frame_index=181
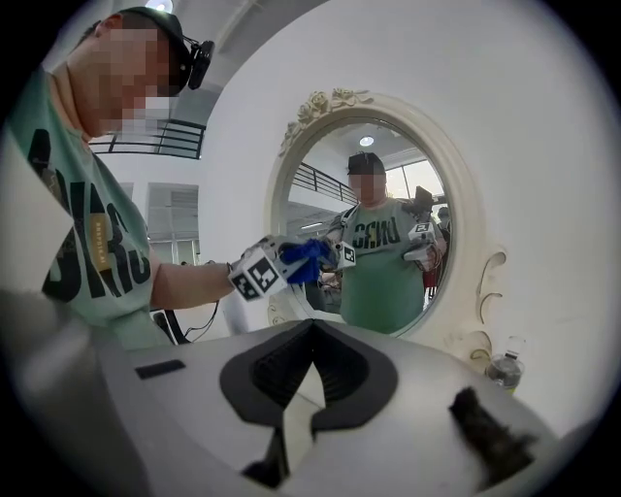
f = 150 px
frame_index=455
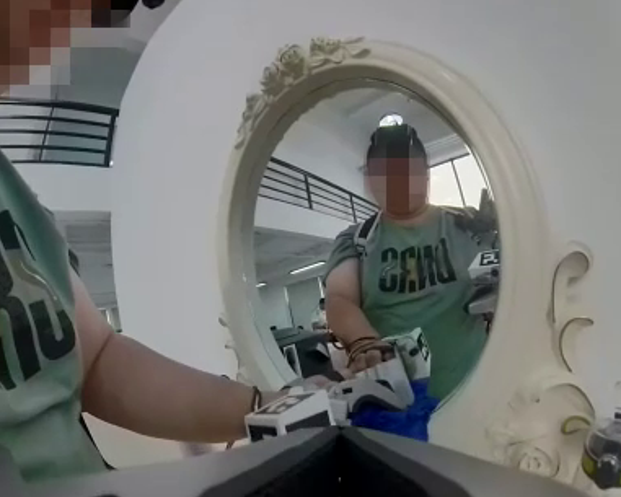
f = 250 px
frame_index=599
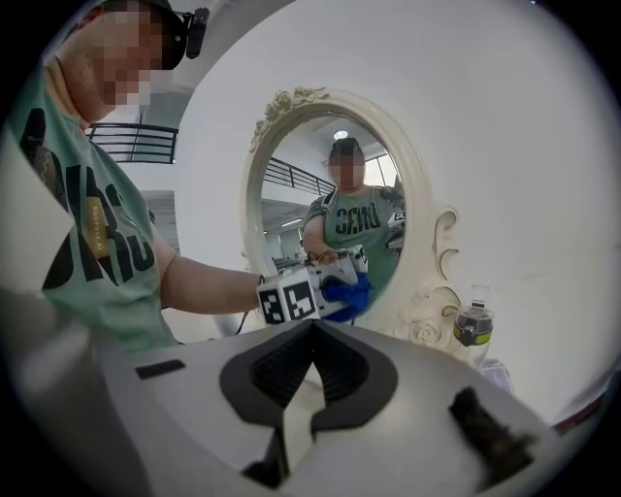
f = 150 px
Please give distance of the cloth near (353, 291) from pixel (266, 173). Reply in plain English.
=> As the crow flies, the cloth near (353, 291) to pixel (266, 173) is 17.1 inches.
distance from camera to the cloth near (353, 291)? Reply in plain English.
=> The range from the camera to the cloth near (353, 291) is 10.9 inches.
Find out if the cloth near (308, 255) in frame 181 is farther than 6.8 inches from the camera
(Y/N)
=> Y
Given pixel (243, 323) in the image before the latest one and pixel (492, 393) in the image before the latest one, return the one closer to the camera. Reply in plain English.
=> Looking at pixel (243, 323) in the image before the latest one and pixel (492, 393) in the image before the latest one, the camera sits closer to pixel (492, 393) in the image before the latest one.
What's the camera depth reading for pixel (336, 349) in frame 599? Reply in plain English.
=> The z-distance from the camera to pixel (336, 349) in frame 599 is 3.0 inches.
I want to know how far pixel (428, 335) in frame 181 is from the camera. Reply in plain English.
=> From the look of it, pixel (428, 335) in frame 181 is 7.5 inches from the camera.
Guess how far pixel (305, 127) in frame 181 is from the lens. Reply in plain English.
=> The camera sees pixel (305, 127) in frame 181 at a depth of 12.8 inches.
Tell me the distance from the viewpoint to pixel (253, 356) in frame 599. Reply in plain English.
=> Looking through the camera, pixel (253, 356) in frame 599 is about 2.3 inches away.
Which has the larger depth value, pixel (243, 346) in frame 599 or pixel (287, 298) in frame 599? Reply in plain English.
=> Of pixel (243, 346) in frame 599 and pixel (287, 298) in frame 599, the more distant from the viewpoint is pixel (287, 298) in frame 599.
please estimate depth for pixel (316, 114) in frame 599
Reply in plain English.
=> Along the camera's viewing axis, pixel (316, 114) in frame 599 is 12.1 inches out.
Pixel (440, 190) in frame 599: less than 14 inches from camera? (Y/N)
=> Y
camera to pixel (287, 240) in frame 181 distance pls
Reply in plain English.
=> Pixel (287, 240) in frame 181 sits 13.5 inches from the camera.
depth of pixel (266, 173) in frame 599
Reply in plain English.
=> Pixel (266, 173) in frame 599 has a depth from the camera of 17.1 inches.
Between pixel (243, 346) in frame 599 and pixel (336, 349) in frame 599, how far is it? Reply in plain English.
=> The distance from pixel (336, 349) in frame 599 to pixel (243, 346) in frame 599 is 2.1 inches.
